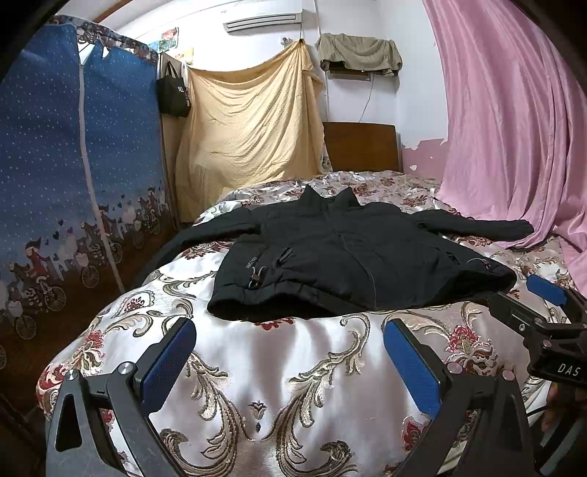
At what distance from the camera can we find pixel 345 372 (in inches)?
5.70

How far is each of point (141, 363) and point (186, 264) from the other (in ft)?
1.124

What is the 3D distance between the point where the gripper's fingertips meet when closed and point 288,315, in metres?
0.093

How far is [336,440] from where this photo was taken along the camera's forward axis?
0.358 ft

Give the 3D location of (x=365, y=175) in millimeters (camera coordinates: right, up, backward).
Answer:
(608, 634, -1649)

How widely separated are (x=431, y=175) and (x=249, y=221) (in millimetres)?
1526

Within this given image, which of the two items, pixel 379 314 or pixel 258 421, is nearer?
pixel 258 421

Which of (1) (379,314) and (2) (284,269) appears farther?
(2) (284,269)

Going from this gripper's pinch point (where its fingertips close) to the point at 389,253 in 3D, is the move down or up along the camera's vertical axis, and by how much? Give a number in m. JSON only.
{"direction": "up", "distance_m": 0.038}

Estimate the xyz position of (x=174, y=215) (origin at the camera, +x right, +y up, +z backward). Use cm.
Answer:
(-81.3, 27.9, -142.8)

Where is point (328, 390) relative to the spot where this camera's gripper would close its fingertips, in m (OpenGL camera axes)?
(0.027, -0.059, -0.005)

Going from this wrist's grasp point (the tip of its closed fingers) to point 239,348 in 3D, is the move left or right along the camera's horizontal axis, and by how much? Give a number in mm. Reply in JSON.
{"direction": "left", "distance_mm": 41}

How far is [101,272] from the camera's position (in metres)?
0.668

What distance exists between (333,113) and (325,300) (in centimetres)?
208.2

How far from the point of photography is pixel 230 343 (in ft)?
0.563

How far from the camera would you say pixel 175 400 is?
0.400ft

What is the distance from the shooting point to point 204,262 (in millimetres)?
385

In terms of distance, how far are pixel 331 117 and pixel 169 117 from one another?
140.3 centimetres

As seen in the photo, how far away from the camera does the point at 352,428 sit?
11.3 centimetres

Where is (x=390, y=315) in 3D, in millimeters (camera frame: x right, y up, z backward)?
(92, -55, -186)

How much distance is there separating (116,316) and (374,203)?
801mm

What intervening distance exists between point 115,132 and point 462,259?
1.315 m

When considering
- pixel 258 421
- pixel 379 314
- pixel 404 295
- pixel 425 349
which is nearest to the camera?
pixel 425 349

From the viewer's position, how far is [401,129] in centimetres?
170.7

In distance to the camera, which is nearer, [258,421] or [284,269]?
[258,421]

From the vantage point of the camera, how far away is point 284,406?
5.06 inches

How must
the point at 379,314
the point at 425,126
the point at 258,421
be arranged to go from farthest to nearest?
the point at 425,126 > the point at 379,314 > the point at 258,421
